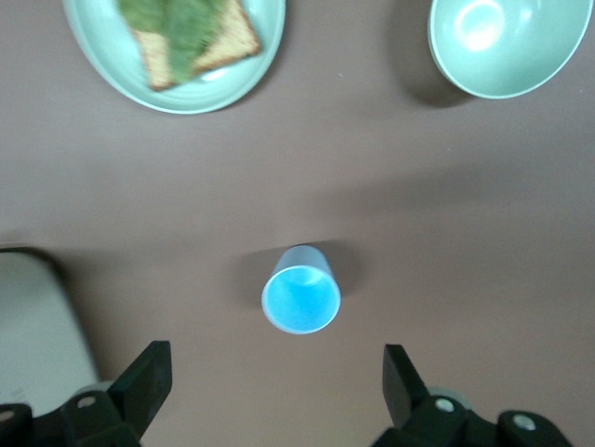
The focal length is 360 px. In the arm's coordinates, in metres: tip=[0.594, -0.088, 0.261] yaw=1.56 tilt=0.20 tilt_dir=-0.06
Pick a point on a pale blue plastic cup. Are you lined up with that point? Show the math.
Pale blue plastic cup: at (300, 293)
Where the gripper would land: (292, 215)
Gap right in the picture ≈ 0.007 m
Gap up in the picture ≈ -0.094 m
Picture right, in the arm's axes = (cos(yaw), sin(yaw)) = (cos(1.56), sin(1.56)) = (0.011, 1.000)
Picture up, in the arm's axes = (-sin(yaw), cos(yaw)) = (-1.000, 0.011)
Move = gap right × picture right + gap up × picture up = 0.007 × (0.011, 1.000) + (-0.094) × (-1.000, 0.011) = (0.094, 0.006) m
Target = tip + move = (0.594, -0.088) + (0.094, 0.006) = (0.688, -0.082) m
Distance to move = √(0.094² + 0.006²) = 0.094 m
Lined up (within 0.02 m)? 0.094 ≥ 0.02, so no
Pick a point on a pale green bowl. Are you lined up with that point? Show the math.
Pale green bowl: at (498, 48)
Where the gripper would land: (292, 215)
Gap right in the picture ≈ 0.206 m
Gap up in the picture ≈ 0.168 m
Picture right, in the arm's axes = (cos(yaw), sin(yaw)) = (cos(1.56), sin(1.56)) = (0.011, 1.000)
Picture up, in the arm's axes = (-sin(yaw), cos(yaw)) = (-1.000, 0.011)
Move = gap right × picture right + gap up × picture up = 0.206 × (0.011, 1.000) + 0.168 × (-1.000, 0.011) = (-0.166, 0.208) m
Target = tip + move = (0.594, -0.088) + (-0.166, 0.208) = (0.428, 0.120) m
Distance to move = √((-0.166)² + 0.208²) = 0.266 m
Lined up (within 0.02 m)? 0.266 ≥ 0.02, so no
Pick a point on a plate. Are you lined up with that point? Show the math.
Plate: at (106, 41)
Where the gripper would land: (292, 215)
Gap right in the picture ≈ -0.174 m
Gap up in the picture ≈ 0.184 m
Picture right, in the arm's axes = (cos(yaw), sin(yaw)) = (cos(1.56), sin(1.56)) = (0.011, 1.000)
Picture up, in the arm's axes = (-sin(yaw), cos(yaw)) = (-1.000, 0.011)
Move = gap right × picture right + gap up × picture up = -0.174 × (0.011, 1.000) + 0.184 × (-1.000, 0.011) = (-0.186, -0.172) m
Target = tip + move = (0.594, -0.088) + (-0.186, -0.172) = (0.408, -0.260) m
Distance to move = √((-0.186)² + (-0.172)²) = 0.253 m
Lined up (within 0.02 m)? 0.253 ≥ 0.02, so no
